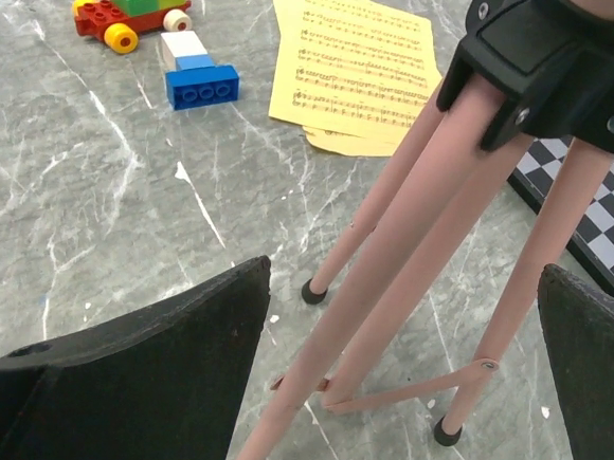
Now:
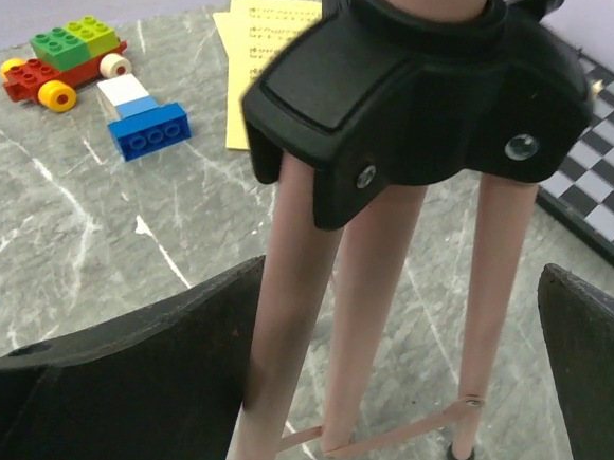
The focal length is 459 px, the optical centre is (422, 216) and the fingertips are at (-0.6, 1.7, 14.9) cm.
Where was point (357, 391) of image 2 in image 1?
[378, 349]
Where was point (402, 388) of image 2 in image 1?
[400, 364]
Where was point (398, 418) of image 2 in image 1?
[393, 390]
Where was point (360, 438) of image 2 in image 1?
[359, 397]
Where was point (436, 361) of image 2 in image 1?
[434, 346]
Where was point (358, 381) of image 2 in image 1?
[383, 339]
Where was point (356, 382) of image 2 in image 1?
[381, 340]
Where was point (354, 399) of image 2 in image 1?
[372, 355]
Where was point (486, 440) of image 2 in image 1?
[470, 426]
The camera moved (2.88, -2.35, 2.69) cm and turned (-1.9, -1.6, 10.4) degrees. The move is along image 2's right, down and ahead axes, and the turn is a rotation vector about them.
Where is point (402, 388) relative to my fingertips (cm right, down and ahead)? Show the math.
Same point in image 1: (400, 364)
Lens distortion: small
Corrected for the turn = (400, 364) rotated by (1.9, 1.6, -10.4) degrees = (438, 348)
Disparity in y = 348 − 388 = -40 px
Pixels from centre = 348 − 216 = 132 px
Depth = (focal length × move down − pixels from centre × move ahead) ÷ disparity = (459 × (-2.35) − 132 × 2.69) ÷ (-40) = (-1078.65 − 355.08) ÷ (-40) = -1433.73 ÷ (-40) = 35.8 cm
Right of the camera = (x − centre x) × depth ÷ focal length = (402 − 422) × 35.8 ÷ 459 = -1.6 cm
Down from the camera = (y − centre y) × depth ÷ focal length = (388 − 216) × 35.8 ÷ 459 = 13.4 cm
Offset = (right, down, depth) − fingertips = (-1.6, 13.4, 35.8) − (-0.6, 1.7, 14.9) = (-1.0, 11.7, 20.9) cm
Between the fingers? no
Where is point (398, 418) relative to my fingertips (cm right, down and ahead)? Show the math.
Same point in image 1: (393, 390)
Lens distortion: small
Corrected for the turn = (393, 390) rotated by (1.9, 1.6, -10.4) degrees = (436, 374)
Disparity in y = 374 − 418 = -44 px
Pixels from centre = 374 − 216 = 158 px
Depth = (focal length × move down − pixels from centre × move ahead) ÷ disparity = (459 × (-2.35) − 158 × 2.69) ÷ (-44) = (-1078.65 − 425.02) ÷ (-44) = -1503.67 ÷ (-44) = 34.2 cm
Right of the camera = (x − centre x) × depth ÷ focal length = (398 − 422) × 34.2 ÷ 459 = -1.8 cm
Down from the camera = (y − centre y) × depth ÷ focal length = (418 − 216) × 34.2 ÷ 459 = 15.1 cm
Offset = (right, down, depth) − fingertips = (-1.8, 15.1, 34.2) − (-0.6, 1.7, 14.9) = (-1.2, 13.4, 19.3) cm
Between the fingers? no
